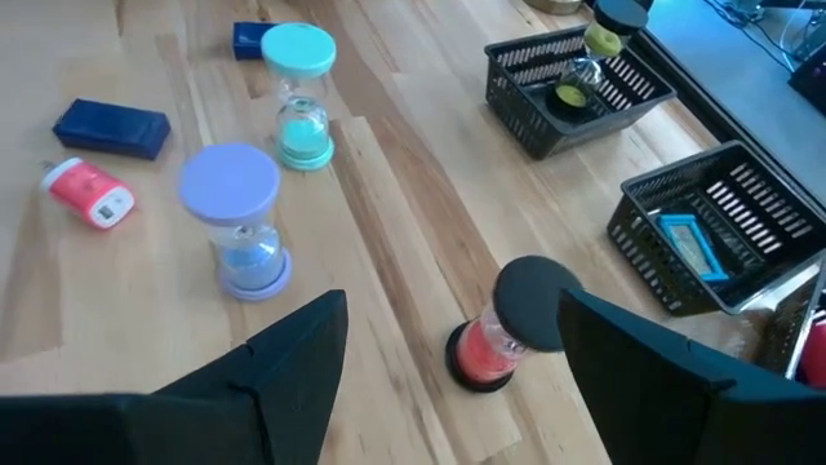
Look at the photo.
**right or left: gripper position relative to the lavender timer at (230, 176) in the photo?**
right

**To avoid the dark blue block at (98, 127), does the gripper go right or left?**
right

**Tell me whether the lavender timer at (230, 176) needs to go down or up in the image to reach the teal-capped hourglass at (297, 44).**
up

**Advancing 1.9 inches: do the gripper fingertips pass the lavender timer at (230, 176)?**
no

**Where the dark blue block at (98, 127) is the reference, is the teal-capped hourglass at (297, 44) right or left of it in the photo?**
right

